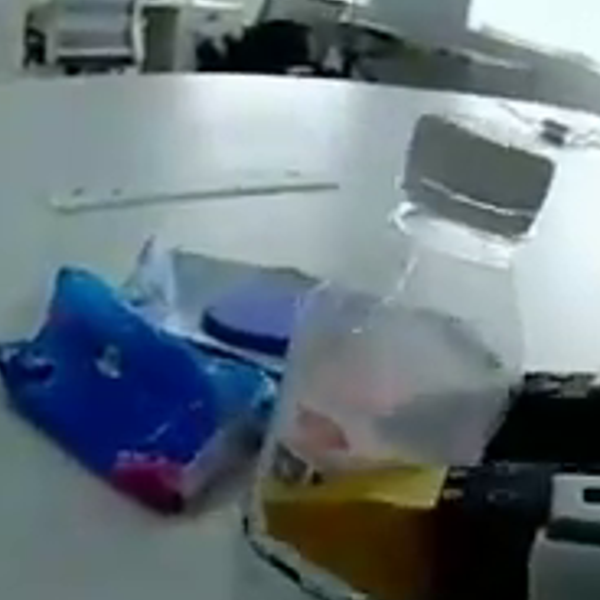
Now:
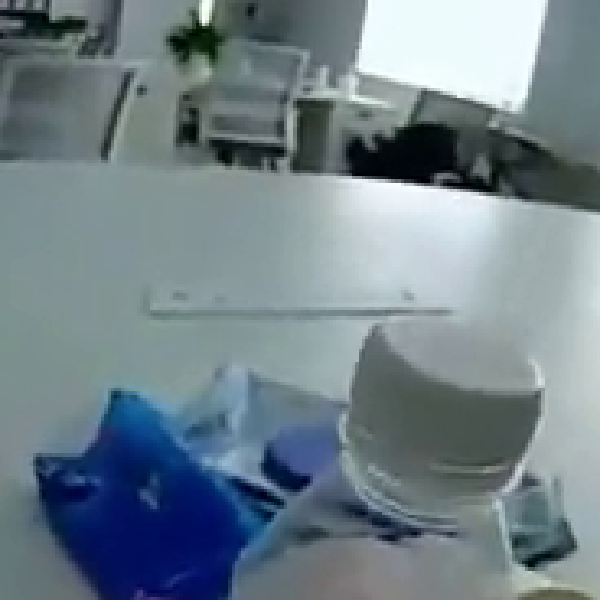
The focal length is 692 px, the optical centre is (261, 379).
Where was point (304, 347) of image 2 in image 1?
[208, 225]
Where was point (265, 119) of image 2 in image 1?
[112, 30]
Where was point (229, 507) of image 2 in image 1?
[190, 361]
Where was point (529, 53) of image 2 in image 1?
out of view
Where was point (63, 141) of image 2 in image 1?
out of view
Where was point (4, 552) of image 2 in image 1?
out of view
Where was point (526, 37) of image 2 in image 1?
out of view
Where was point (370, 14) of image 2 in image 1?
out of view
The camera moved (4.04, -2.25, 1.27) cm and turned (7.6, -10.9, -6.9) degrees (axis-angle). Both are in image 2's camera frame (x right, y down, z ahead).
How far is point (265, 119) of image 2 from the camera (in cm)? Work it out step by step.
In image 1: (112, 30)
Lens distortion: too large to triangulate
Depth ≈ 327.5 cm
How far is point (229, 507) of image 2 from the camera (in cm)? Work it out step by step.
In image 1: (190, 361)
Lens distortion: small
Without the rotation = (190, 361) rotated by (-7.6, 10.9, 6.9) degrees = (319, 453)
Disparity in x = 319 - 229 = 90 px
Pixels from centre = 319 - 261 = 58 px
Depth = (focal length × move right - pixels from centre × move ahead) / disparity = (692 × 4.04 - 58 × 1.27) / 90 = (2795.68 - 73.66) / 90 = 2722.02 / 90 = 30.2 cm
